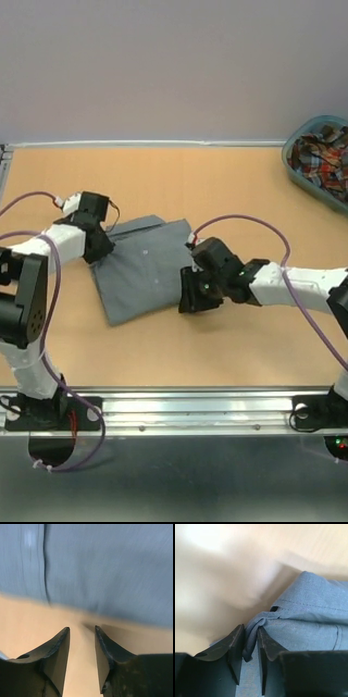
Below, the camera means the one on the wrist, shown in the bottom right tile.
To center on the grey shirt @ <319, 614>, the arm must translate right.
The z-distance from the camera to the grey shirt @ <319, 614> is 148 mm.
